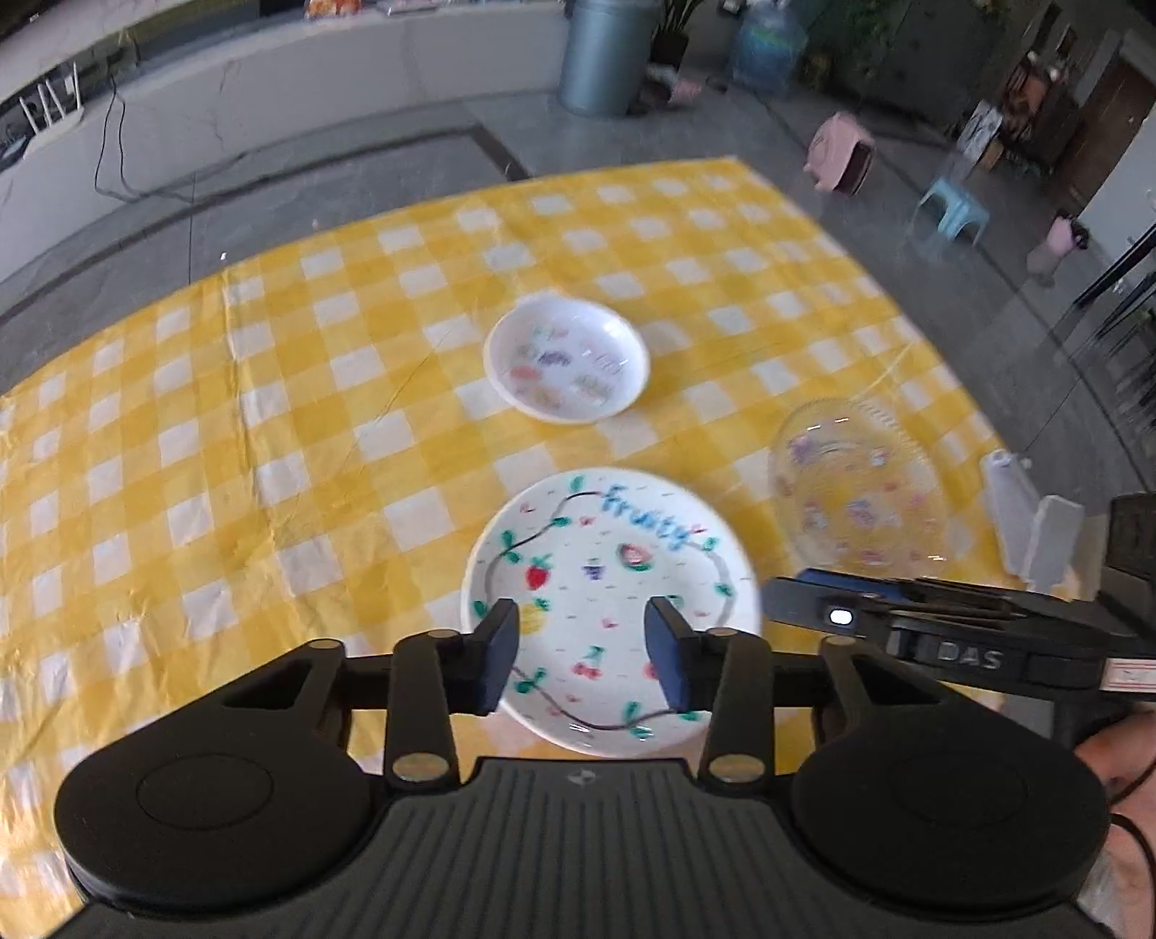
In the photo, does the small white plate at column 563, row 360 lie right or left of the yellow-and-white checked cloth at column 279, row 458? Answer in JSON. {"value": "right"}
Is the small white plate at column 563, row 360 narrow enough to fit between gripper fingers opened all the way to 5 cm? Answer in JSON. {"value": false}
